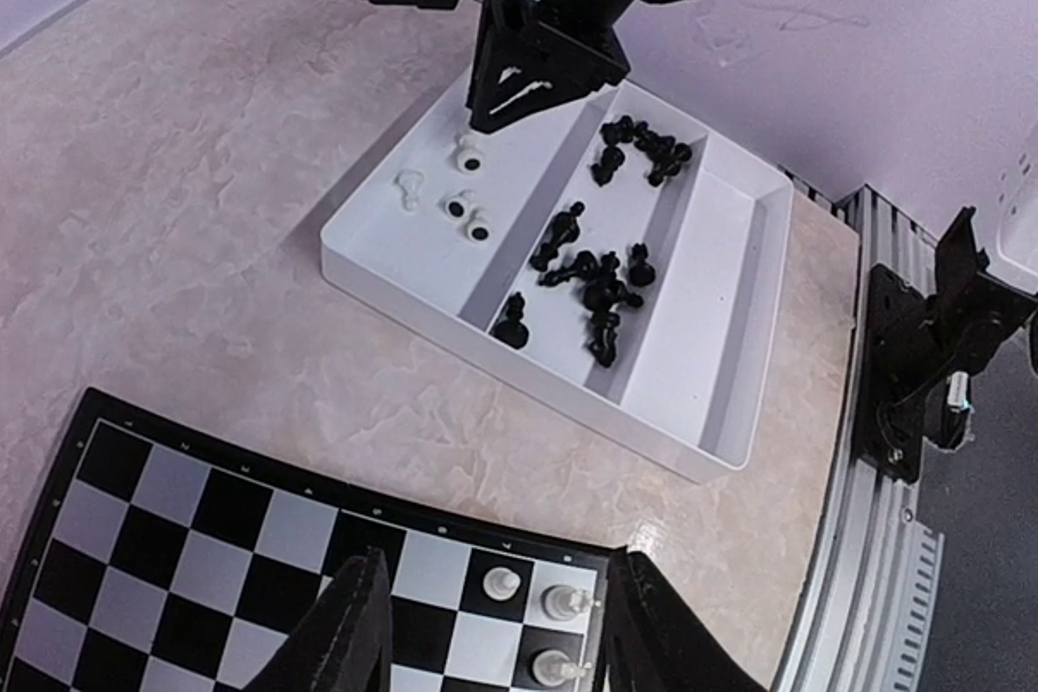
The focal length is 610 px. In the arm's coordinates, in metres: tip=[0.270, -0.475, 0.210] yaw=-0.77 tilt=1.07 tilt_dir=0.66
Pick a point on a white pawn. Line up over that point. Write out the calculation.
White pawn: pixel (553, 667)
Spot straight below the gripper: (394, 618)
Error right in the picture ~ 0.072 m
Error up in the picture ~ -0.023 m
Picture right, in the arm's axes = (cos(yaw), sin(yaw)) = (cos(-0.77), sin(-0.77)) = (0.718, -0.696)
Picture up, in the arm's axes = (-sin(yaw), cos(yaw)) = (0.696, 0.718)
Move = error right * picture right + error up * picture up = 0.072 * (0.718, -0.696) + (-0.023) * (0.696, 0.718) = (0.036, -0.067) m
Goal = tip + move = (0.270, -0.475) + (0.036, -0.067) = (0.306, -0.542) m
Distance to move = sqrt(0.036**2 + (-0.067)**2) = 0.076 m
Lined up before the move (within 0.02 m)? 0.076 >= 0.02, so no
